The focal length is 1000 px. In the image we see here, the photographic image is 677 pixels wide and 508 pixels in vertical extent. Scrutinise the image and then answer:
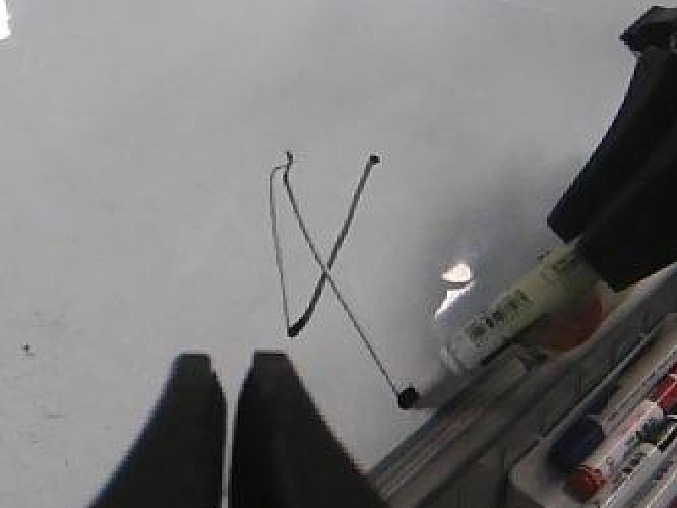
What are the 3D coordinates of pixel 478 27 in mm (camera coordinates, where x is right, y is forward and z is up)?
(62, 443, 100)

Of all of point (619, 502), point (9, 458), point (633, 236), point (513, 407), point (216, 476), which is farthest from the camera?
point (619, 502)

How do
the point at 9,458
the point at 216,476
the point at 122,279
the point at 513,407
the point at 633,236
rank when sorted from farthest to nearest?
1. the point at 513,407
2. the point at 633,236
3. the point at 122,279
4. the point at 9,458
5. the point at 216,476

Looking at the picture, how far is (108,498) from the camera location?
0.270 feet

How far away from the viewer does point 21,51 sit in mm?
311

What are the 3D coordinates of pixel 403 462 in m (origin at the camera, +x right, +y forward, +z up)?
(0.020, 0.339, -0.066)

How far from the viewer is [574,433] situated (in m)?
0.587

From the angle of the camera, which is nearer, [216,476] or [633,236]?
[216,476]

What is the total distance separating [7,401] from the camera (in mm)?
275

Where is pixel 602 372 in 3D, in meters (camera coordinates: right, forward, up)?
(0.155, 0.630, -0.068)

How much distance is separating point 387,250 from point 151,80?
0.105 metres

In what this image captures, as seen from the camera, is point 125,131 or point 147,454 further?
point 125,131

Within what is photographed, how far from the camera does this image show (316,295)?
1.125 ft

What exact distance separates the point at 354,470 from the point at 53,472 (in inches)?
8.09

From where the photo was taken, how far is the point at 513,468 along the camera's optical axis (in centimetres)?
55.9

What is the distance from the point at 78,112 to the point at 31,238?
47 millimetres

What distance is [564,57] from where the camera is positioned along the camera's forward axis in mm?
470

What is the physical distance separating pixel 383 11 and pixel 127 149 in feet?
0.467

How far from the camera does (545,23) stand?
471 mm

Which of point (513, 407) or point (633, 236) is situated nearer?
point (633, 236)

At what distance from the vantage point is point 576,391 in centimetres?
60.8

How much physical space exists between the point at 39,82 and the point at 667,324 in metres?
0.476

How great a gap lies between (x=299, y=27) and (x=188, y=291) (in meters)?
0.124
